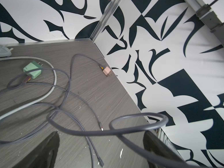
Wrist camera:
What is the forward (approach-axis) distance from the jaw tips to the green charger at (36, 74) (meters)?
0.248m.

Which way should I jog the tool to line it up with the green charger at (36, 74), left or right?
Left.

